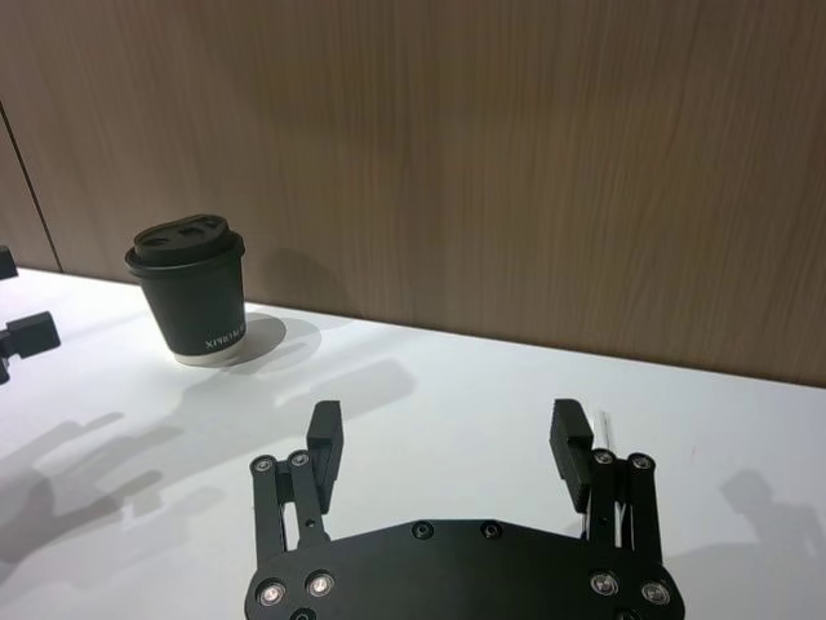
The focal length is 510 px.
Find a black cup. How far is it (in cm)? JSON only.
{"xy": [185, 261], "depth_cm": 37.4}
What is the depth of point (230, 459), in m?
0.328
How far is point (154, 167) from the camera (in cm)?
48.8
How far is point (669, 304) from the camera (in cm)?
39.0
